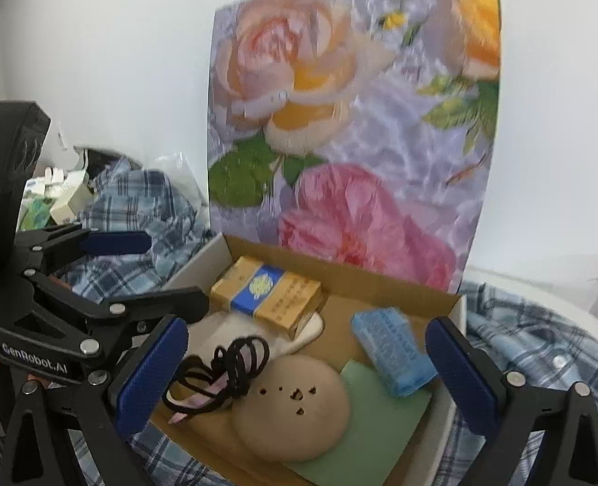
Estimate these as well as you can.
**Question:** Estimate the real-world distance between the green sheet at (357, 444) and the spot at pixel (409, 150). Measure in centimeters.
**Answer:** The green sheet at (357, 444) and the spot at pixel (409, 150) are 21.4 cm apart.

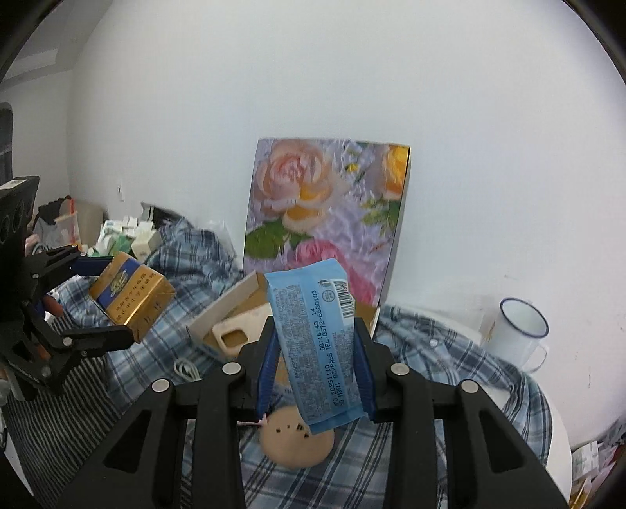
**Question:** Estimate the real-world distance between the cardboard box at (219, 309) and the blue wipes packet at (317, 341). Measure in centimeters.
**Answer:** The cardboard box at (219, 309) and the blue wipes packet at (317, 341) are 31.2 cm apart.

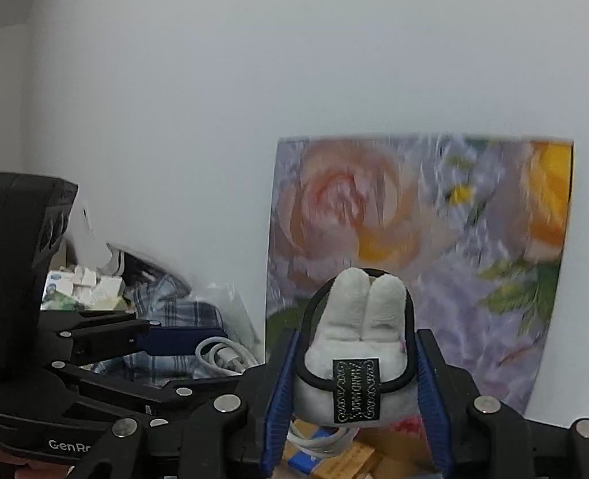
**Question:** Estimate the real-world distance between the spot at pixel (72, 363) and the spot at pixel (337, 250). Measure in centimeters.
**Answer:** The spot at pixel (72, 363) and the spot at pixel (337, 250) are 24.7 cm apart.

